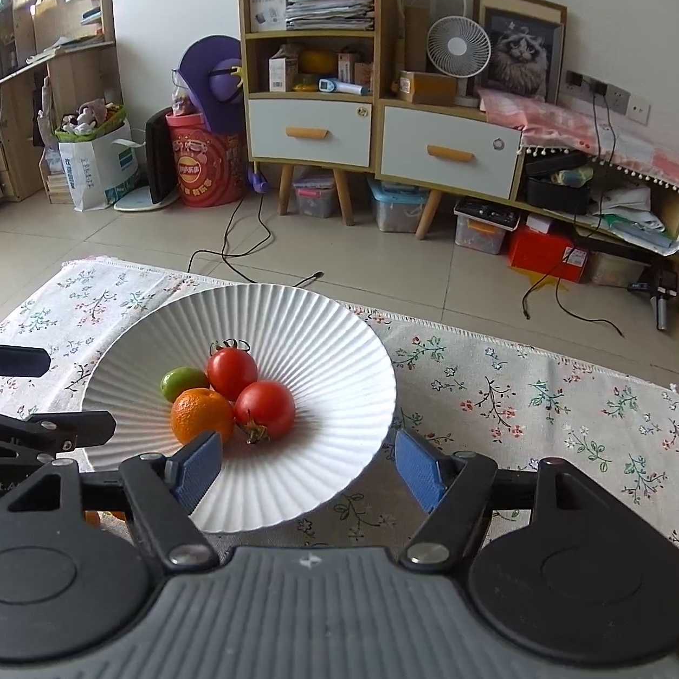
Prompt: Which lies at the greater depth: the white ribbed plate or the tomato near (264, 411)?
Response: the white ribbed plate

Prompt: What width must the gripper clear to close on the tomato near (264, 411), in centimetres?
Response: 3.8 cm

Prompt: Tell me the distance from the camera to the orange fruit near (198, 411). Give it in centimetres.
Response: 23.5 cm

